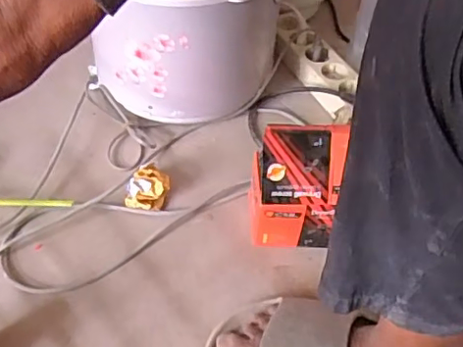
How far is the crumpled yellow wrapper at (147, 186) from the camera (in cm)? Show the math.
Endpoints: (148, 163), (148, 210)
True size ≈ 5.8 cm
Size in pixels = 210 − 163 = 47 px
Focal length ≈ 560 px
Distance = focal length × true size ÷ size in pixels = 560 × 5.8 ÷ 47 = 69.1 cm
